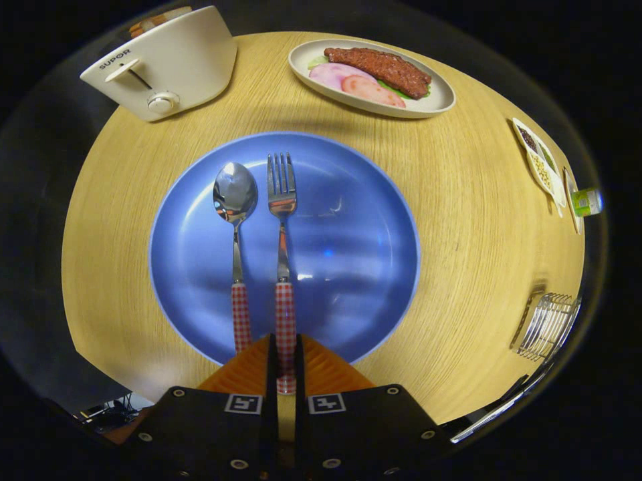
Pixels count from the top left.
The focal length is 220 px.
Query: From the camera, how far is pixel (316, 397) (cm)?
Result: 6.1 cm
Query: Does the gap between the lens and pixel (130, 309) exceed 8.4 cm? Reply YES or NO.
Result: YES
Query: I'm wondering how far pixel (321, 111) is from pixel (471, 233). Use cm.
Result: 20.6 cm
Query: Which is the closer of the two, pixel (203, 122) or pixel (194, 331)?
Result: pixel (194, 331)
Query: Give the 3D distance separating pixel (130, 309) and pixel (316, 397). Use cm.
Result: 24.2 cm
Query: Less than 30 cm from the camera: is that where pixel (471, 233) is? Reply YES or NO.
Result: YES
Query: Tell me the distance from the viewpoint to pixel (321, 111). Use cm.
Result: 18.8 cm
